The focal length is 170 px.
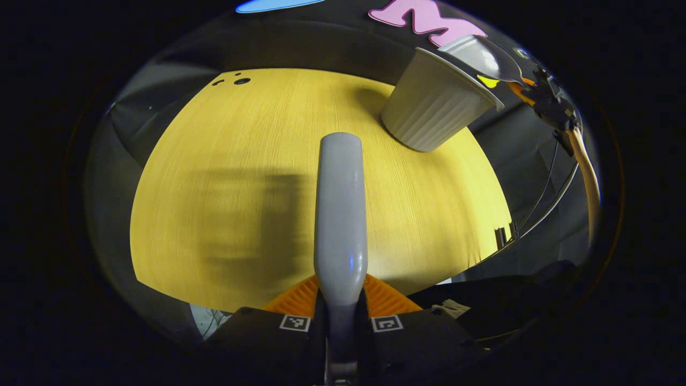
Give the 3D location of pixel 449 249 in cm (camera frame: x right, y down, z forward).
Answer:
(21.9, 12.4, 28.5)

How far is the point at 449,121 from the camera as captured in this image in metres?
0.250

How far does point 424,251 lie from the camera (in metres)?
0.267

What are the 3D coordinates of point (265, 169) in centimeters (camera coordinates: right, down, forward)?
(-12.2, -4.9, 25.0)

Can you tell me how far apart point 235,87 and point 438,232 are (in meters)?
0.651

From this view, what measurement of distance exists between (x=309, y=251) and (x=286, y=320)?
0.157 meters

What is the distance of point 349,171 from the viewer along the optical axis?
0.125 metres

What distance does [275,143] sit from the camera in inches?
10.80

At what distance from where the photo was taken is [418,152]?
0.375 m

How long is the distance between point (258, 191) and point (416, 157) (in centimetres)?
34.0

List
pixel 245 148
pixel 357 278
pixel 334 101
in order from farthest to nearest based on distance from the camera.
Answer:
pixel 334 101
pixel 245 148
pixel 357 278

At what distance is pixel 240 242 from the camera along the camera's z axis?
0.196 m

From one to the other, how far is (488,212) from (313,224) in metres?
0.510

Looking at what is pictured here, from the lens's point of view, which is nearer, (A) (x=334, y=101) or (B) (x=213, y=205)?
(B) (x=213, y=205)

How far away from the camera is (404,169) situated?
33.4cm

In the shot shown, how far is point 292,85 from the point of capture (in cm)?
36.9

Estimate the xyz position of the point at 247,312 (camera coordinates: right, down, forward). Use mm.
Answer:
(-53, 74, 63)

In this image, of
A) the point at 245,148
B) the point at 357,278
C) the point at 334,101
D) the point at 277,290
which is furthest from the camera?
the point at 334,101

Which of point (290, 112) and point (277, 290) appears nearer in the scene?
point (277, 290)

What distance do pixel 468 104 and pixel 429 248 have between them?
30.2 cm

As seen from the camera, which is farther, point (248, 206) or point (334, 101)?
point (334, 101)

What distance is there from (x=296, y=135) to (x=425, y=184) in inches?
11.21

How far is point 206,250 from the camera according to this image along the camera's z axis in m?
0.173
